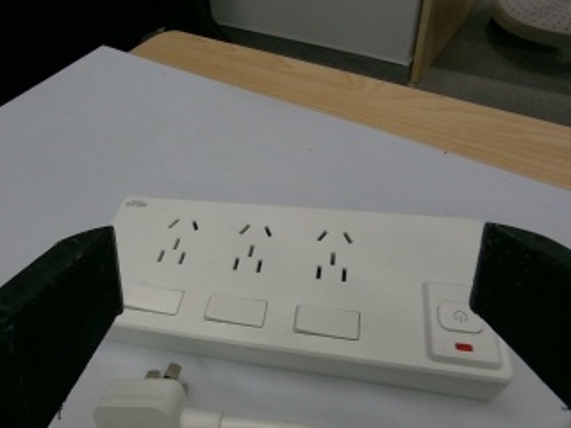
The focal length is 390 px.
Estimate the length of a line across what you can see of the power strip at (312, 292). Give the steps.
Physical size: about 8.9 cm
Endpoints: (307, 372), (319, 208)
Apparent size = sqrt((319 - 307)^2 + (372 - 208)^2) = 164 px
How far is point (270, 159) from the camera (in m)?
0.296
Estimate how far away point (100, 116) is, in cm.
36.6
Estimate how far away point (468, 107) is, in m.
0.338
